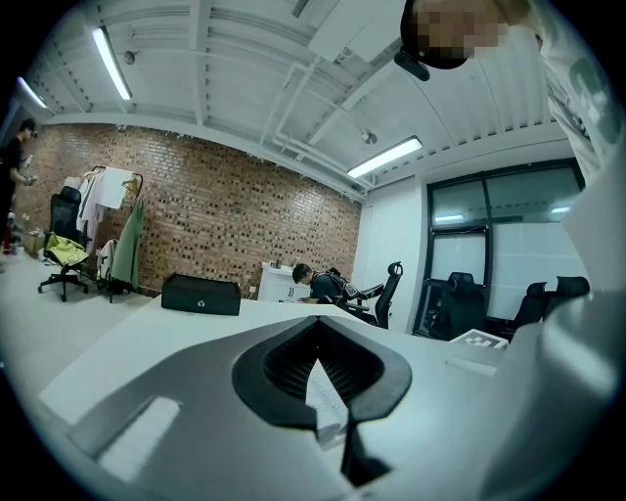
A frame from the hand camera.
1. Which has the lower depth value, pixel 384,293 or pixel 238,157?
The nearer one is pixel 384,293.
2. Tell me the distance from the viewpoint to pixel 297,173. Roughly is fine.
Maybe 8ft.
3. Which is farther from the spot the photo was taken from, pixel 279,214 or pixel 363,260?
I'd go with pixel 363,260.
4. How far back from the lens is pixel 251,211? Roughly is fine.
Roughly 7ft from the viewpoint.
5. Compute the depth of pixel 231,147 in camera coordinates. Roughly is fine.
It's about 6ft away.
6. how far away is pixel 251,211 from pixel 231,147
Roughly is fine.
approx 4ft
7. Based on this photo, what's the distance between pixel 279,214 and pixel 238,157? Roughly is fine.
Close to 4ft.
